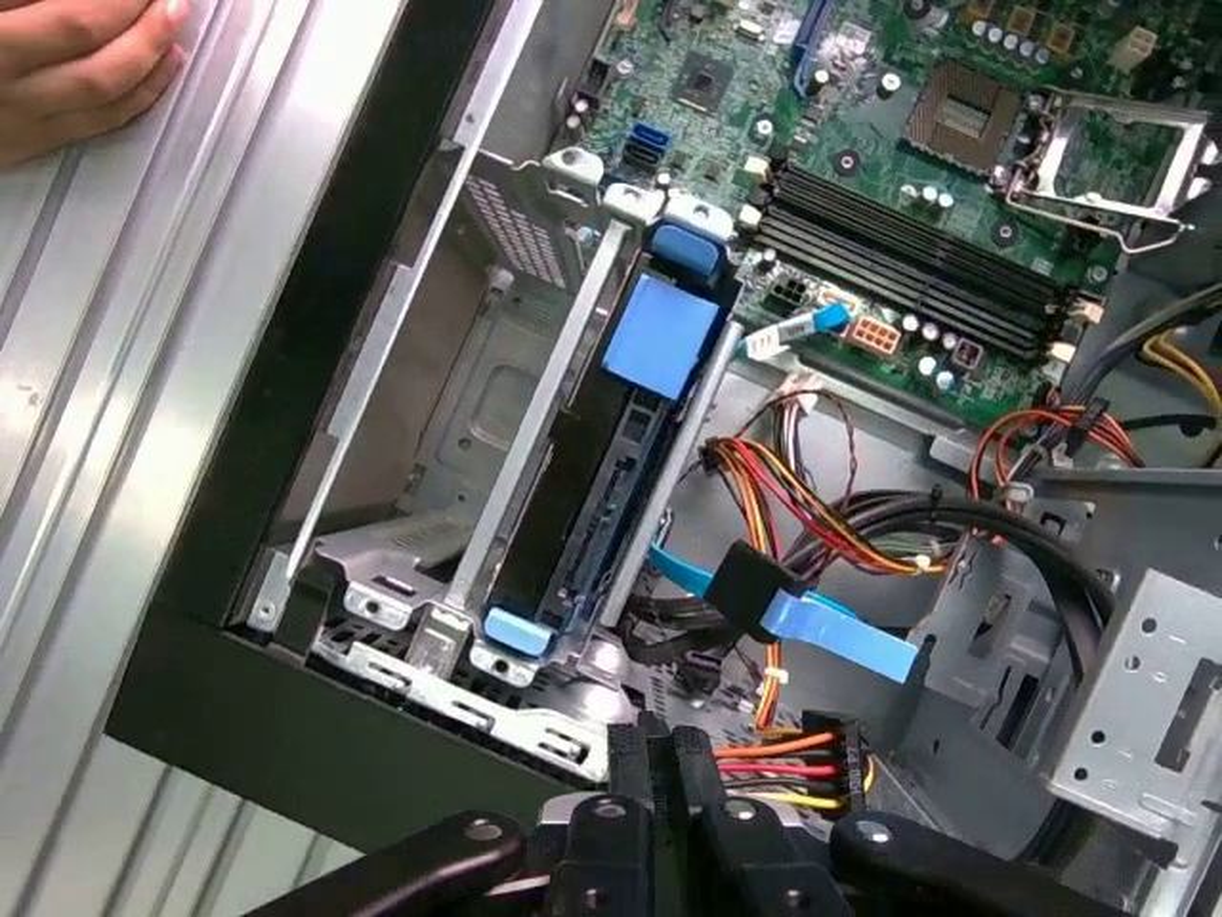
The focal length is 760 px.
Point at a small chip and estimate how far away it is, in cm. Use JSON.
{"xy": [701, 85], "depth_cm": 32.8}
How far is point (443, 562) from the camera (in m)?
0.257
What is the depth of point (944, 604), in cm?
29.0
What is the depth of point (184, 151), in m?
0.355
